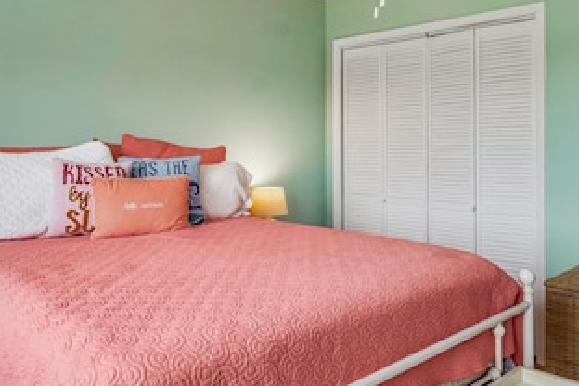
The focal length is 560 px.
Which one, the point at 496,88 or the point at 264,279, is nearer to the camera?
the point at 264,279

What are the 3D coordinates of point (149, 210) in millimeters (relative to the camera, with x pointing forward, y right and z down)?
(2541, -624, 75)

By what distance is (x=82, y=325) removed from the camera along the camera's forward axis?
4.28 ft

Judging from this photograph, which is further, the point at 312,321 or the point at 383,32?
the point at 383,32

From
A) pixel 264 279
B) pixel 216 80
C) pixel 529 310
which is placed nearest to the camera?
pixel 264 279

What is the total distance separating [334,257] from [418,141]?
1936mm

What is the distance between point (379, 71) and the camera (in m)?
3.99

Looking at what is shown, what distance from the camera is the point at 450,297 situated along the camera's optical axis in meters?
1.76

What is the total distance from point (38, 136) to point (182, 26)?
1112 millimetres

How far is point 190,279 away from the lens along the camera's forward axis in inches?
68.4

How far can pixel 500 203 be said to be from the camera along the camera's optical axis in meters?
3.36

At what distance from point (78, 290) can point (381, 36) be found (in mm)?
2987

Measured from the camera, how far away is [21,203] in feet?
7.79

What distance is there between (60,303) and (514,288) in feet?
5.11

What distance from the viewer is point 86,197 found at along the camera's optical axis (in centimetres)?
250

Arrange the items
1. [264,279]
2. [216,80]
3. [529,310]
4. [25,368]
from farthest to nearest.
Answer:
[216,80] → [529,310] → [264,279] → [25,368]

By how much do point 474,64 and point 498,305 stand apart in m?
1.94

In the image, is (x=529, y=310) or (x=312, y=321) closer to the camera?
(x=312, y=321)

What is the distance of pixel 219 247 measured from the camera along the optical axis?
2.24m

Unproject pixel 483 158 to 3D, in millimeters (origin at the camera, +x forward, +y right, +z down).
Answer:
(3421, 1217, -218)

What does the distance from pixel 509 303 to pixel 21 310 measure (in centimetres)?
159

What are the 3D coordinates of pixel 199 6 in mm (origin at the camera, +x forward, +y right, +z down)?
(3523, -566, -1190)

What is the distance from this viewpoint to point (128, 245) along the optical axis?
7.42 feet
